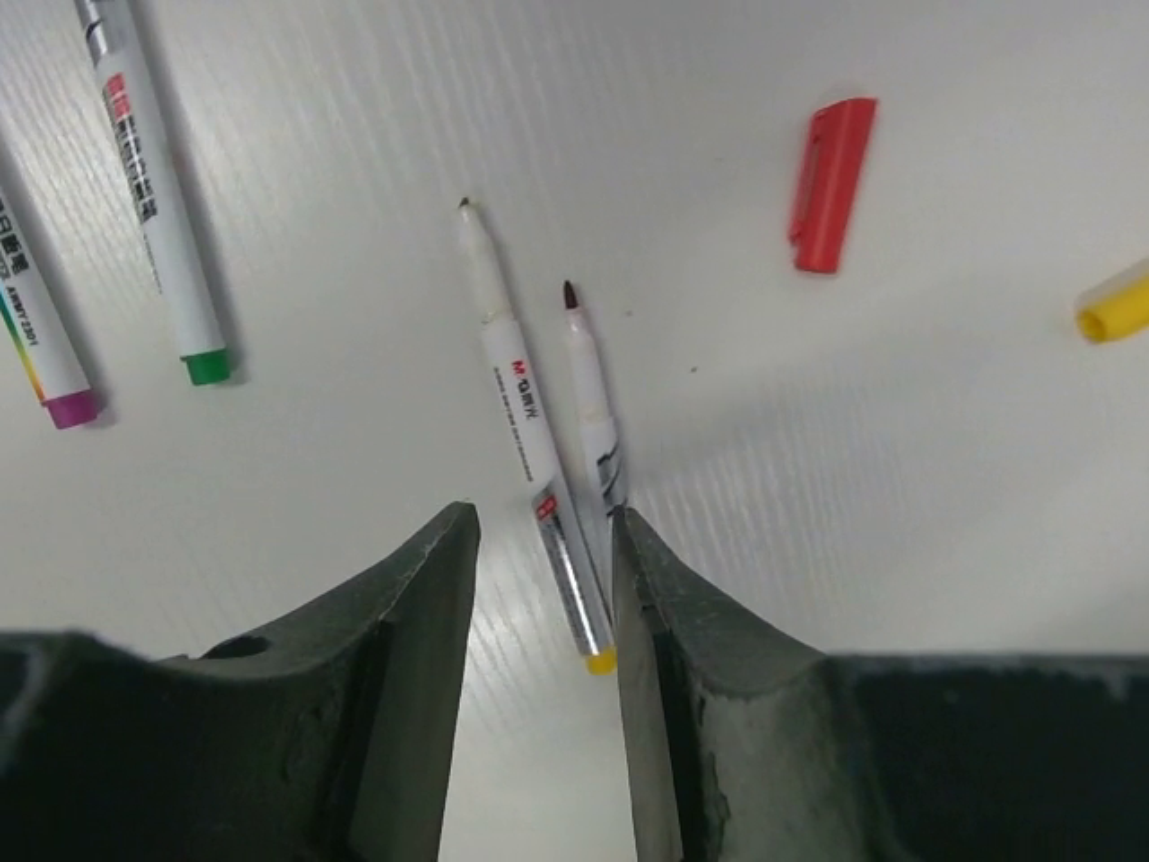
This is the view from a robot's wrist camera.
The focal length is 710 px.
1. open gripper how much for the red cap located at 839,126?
~0.5in
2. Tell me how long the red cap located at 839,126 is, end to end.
~1.6in
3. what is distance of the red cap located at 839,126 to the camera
~6.6in
